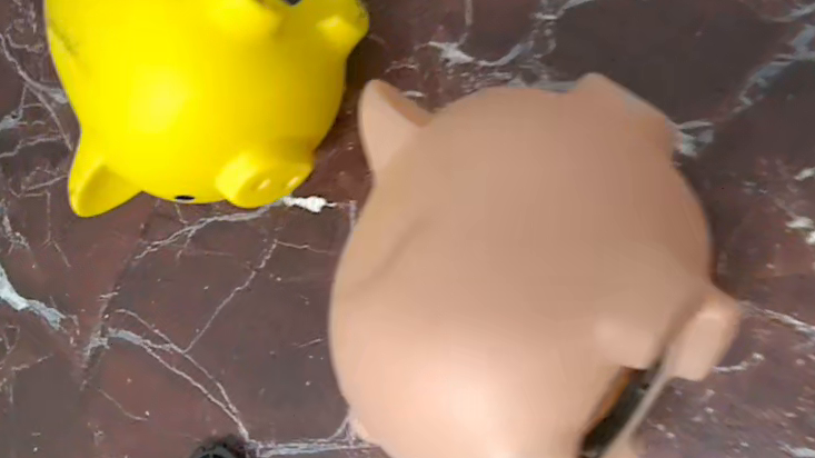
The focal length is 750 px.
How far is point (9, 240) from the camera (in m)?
0.40
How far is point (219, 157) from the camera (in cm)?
25.7
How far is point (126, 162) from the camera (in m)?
0.26
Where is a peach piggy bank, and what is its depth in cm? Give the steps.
Pixel: (523, 306)
Edges: (330, 318), (738, 307)
Size in the image = sqrt((738 - 330)^2 + (318 - 307)^2) = 408 px
Physical size ≈ 10.5 cm
Depth = focal length * physical size / size in the image = 750 * 10.5 / 408 = 19.3 cm
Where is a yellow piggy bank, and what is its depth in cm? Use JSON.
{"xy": [205, 37], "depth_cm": 23.8}
